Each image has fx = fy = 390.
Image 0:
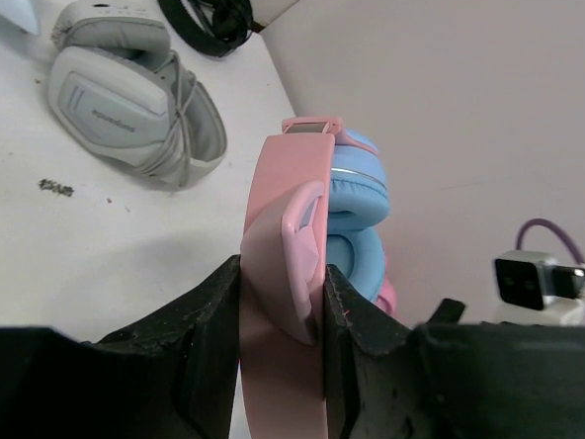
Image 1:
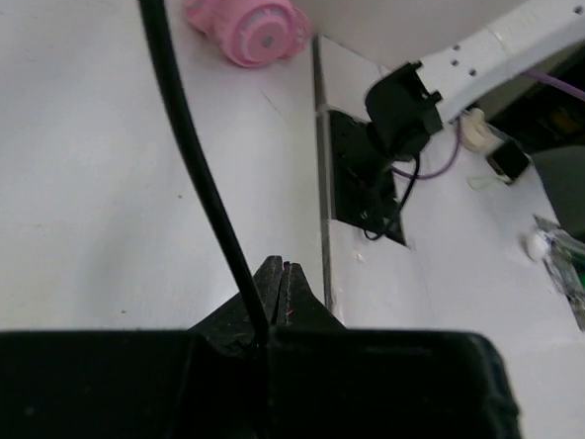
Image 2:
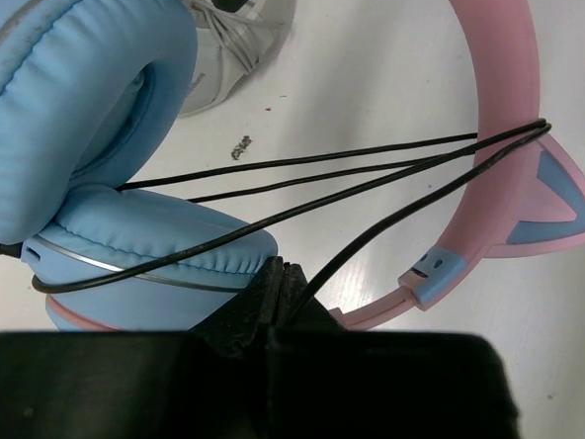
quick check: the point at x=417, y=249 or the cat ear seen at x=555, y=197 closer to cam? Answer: The cat ear seen at x=555, y=197
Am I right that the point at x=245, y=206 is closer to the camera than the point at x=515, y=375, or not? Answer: No
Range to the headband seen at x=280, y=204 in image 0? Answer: Approximately 13.1cm
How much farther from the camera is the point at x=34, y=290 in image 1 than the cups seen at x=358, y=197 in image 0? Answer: 5.0cm
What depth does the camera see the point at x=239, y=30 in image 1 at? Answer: Approximately 46.9cm
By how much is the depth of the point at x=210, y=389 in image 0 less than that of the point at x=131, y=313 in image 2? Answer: 5.6cm
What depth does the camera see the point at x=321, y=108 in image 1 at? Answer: Approximately 58.0cm
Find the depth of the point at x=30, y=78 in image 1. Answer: Approximately 36.4cm
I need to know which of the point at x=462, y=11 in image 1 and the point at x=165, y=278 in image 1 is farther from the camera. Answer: The point at x=462, y=11 in image 1
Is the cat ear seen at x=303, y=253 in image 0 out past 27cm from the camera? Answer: No
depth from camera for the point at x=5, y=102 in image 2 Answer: Approximately 10.8cm
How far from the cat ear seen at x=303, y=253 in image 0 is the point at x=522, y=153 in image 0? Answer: Approximately 66.0cm
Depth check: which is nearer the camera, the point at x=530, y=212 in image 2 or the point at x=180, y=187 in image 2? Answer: The point at x=530, y=212 in image 2
